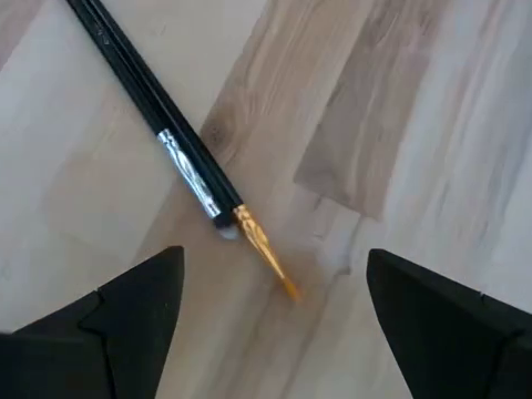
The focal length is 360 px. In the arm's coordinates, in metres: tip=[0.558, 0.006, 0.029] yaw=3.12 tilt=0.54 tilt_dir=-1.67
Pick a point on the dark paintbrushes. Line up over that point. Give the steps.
Dark paintbrushes: pixel (166, 137)
Where the gripper would land: (265, 263)
Offset right in the picture ~ -0.040 m
Offset up in the picture ~ 0.050 m
Picture right, in the arm's axes = (cos(yaw), sin(yaw)) = (cos(3.12), sin(3.12)) = (-1.000, 0.022)
Picture up, in the arm's axes = (-sin(yaw), cos(yaw)) = (-0.022, -1.000)
Move = offset right * picture right + offset up * picture up = -0.040 * (-1.000, 0.022) + 0.050 * (-0.022, -1.000) = (0.039, -0.051) m
New position = tip + move = (0.558, 0.006) + (0.039, -0.051) = (0.597, -0.045) m
Distance to move = sqrt(0.039**2 + (-0.051)**2) = 0.064 m
Lined up before moving (within 0.02 m)? 0.064 >= 0.02, so no
